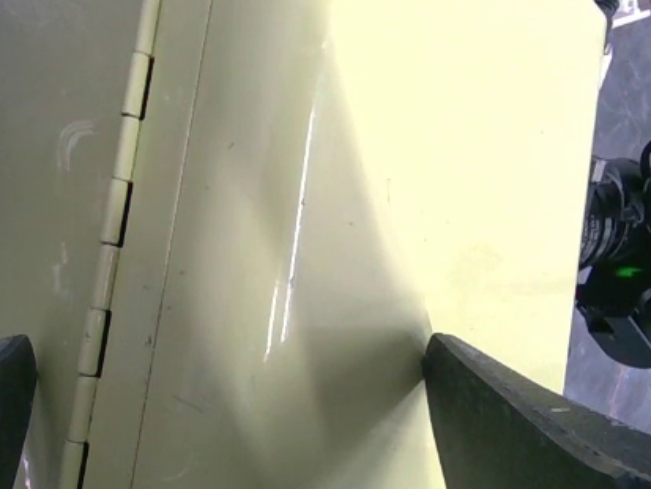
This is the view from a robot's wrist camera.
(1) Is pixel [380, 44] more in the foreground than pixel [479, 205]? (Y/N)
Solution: Y
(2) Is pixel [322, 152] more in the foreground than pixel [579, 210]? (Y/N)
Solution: Y
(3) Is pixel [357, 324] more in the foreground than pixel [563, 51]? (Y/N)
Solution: Y
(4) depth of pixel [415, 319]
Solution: Along the camera's viewing axis, pixel [415, 319] is 5.8 inches out.
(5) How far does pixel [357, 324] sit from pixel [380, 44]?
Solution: The Euclidean distance from pixel [380, 44] to pixel [357, 324] measures 2.1 inches.
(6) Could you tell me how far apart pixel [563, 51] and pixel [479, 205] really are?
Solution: The distance from pixel [563, 51] to pixel [479, 205] is 2.3 inches.
